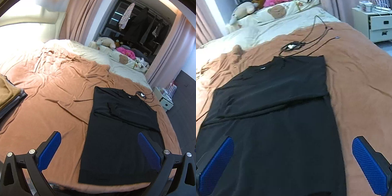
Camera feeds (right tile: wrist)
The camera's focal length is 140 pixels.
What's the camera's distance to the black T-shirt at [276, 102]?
Around 46 cm.
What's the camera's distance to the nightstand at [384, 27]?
Around 118 cm.
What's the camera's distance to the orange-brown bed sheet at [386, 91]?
Around 38 cm.
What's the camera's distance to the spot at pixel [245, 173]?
Around 31 cm.
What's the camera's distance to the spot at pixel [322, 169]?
Around 29 cm.
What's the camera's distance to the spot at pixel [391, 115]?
Around 32 cm.
